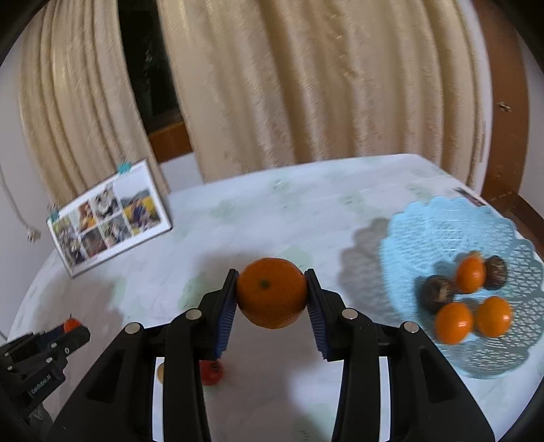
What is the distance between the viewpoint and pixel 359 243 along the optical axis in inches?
9.62

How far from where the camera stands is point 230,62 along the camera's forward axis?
0.438 m

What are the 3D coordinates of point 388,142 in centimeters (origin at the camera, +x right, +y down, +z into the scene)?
(44.8, -30.3, 65.8)

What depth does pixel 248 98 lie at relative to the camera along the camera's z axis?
1.576ft

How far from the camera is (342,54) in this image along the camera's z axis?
424 mm

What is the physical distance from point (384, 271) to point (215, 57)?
2.120 feet

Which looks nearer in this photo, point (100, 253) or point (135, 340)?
point (135, 340)

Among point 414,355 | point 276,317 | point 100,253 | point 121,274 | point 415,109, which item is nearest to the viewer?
point 414,355

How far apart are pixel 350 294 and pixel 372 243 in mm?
81

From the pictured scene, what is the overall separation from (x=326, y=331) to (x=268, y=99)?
2.176 feet

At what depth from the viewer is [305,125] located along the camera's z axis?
541 millimetres

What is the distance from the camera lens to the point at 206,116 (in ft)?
1.820

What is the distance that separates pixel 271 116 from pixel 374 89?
1.263 feet

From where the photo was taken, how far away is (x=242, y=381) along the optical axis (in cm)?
13.9

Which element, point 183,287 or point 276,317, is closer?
point 276,317

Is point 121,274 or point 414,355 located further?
point 121,274

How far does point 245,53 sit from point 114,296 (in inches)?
23.25

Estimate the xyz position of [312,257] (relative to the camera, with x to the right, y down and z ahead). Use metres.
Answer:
(0.051, 0.041, 0.244)

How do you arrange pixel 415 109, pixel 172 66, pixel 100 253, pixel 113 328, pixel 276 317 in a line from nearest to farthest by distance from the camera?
1. pixel 276 317
2. pixel 113 328
3. pixel 100 253
4. pixel 172 66
5. pixel 415 109

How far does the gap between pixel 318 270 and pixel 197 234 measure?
0.684 ft

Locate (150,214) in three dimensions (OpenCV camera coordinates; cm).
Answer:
(-22.4, -1.6, 34.7)

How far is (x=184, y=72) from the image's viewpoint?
43.8 cm

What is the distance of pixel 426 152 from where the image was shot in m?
0.616

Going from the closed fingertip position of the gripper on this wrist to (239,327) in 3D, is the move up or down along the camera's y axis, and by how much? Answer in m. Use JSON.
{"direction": "down", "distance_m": 0.066}

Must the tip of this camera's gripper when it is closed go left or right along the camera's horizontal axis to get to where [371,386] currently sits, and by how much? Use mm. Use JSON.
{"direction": "right", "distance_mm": 27}

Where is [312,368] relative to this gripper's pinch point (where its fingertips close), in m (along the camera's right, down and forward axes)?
(0.034, 0.083, 0.010)

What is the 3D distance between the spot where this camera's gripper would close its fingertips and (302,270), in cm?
11.0
